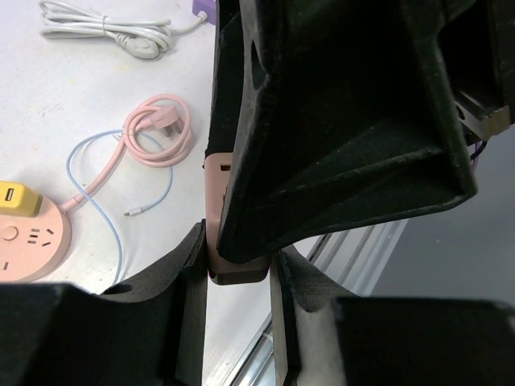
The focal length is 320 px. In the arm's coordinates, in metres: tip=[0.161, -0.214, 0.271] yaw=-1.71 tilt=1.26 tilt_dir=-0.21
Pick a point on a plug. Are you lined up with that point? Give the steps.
Plug: at (20, 200)
Going straight down, the gripper lands at: (243, 232)
Offset right in the picture ~ -0.184 m
Offset up in the picture ~ 0.062 m
Picture right, in the arm's axes = (cos(yaw), sin(yaw)) = (cos(-1.71), sin(-1.71)) = (-0.139, -0.990)
Picture up, in the arm's axes = (-sin(yaw), cos(yaw)) = (0.990, -0.139)
Move = offset right * picture right + offset up * picture up = -0.184 * (-0.139, -0.990) + 0.062 * (0.990, -0.139) = (0.087, 0.174) m
New position = tip + move = (0.161, -0.214) + (0.087, 0.174) = (0.248, -0.040) m
Distance to move = sqrt(0.087**2 + 0.174**2) = 0.195 m
Lined up (within 0.02 m)? 0.195 >= 0.02, so no
